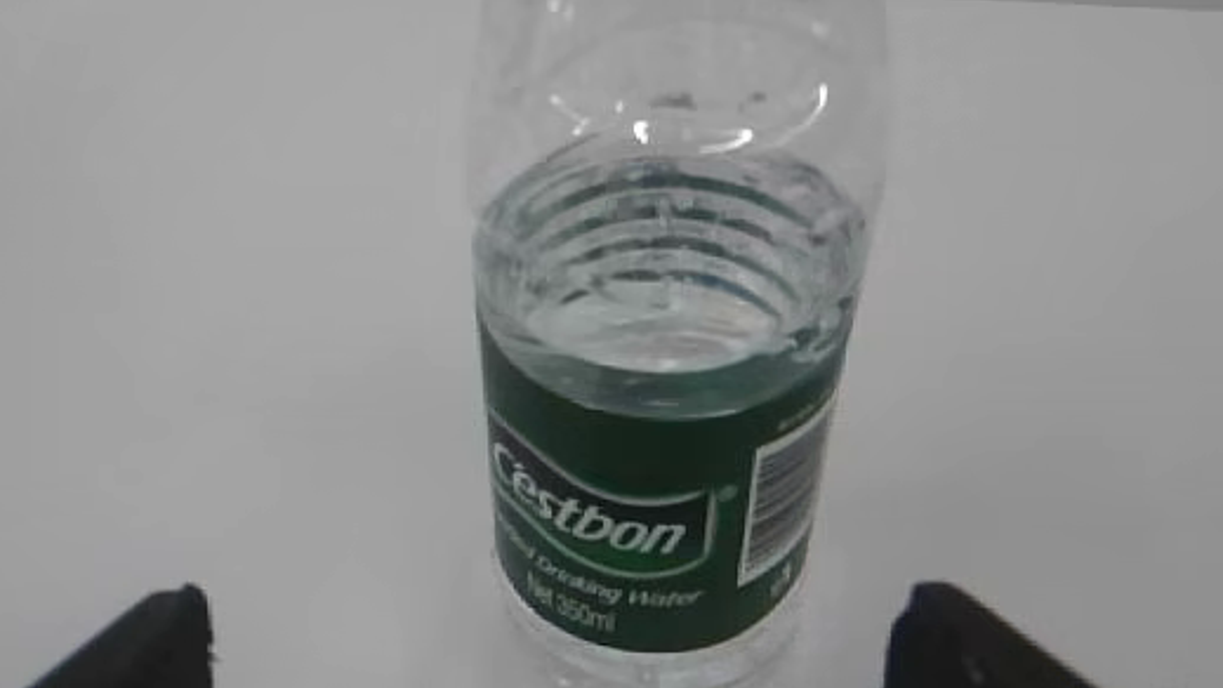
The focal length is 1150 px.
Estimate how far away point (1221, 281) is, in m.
0.306
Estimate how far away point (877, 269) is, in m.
0.316
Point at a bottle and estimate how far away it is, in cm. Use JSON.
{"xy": [679, 102], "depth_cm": 38.9}
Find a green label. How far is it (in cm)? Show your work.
Position in the image: (649, 533)
Edges: (493, 486), (812, 508)
Size in pixels = sqrt((812 - 493)**2 + (508 - 486)**2) = 320 px
Actual size ~ 5.2 cm
Depth = focal length * actual size / size in pixels = 1150 * 5.2 / 320 = 18.7 cm
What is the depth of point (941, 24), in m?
0.425
